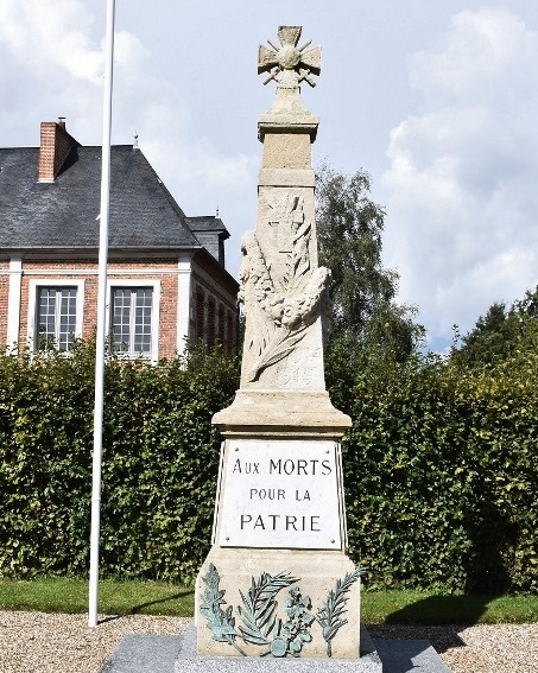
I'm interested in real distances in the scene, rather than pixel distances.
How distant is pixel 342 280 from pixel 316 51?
2331 centimetres

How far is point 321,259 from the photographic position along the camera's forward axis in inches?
1171

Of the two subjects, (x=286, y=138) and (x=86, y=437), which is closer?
(x=286, y=138)

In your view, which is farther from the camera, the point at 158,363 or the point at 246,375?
the point at 158,363

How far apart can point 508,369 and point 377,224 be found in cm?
2100

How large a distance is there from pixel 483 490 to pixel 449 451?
570 millimetres

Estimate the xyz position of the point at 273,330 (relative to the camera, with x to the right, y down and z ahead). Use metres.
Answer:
(0.03, -0.04, 6.13)

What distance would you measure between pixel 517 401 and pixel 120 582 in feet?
15.9

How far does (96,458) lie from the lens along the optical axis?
864 centimetres

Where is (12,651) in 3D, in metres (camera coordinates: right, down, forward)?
(-2.04, 2.50, 7.11)

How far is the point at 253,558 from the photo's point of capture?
572cm

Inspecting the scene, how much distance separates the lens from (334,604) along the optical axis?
5601 mm

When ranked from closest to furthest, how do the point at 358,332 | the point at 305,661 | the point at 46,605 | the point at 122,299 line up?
the point at 305,661, the point at 46,605, the point at 122,299, the point at 358,332

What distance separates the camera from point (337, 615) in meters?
5.60

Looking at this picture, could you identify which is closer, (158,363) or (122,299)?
(158,363)

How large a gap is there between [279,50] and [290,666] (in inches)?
166

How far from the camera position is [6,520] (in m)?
10.2

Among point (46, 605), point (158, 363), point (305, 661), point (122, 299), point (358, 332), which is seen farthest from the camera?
point (358, 332)

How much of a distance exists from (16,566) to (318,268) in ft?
19.6

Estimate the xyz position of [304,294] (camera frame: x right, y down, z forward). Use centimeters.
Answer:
(24, -28, 613)

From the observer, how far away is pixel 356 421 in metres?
9.89

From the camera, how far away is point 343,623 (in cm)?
559

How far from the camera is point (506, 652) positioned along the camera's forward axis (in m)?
7.31
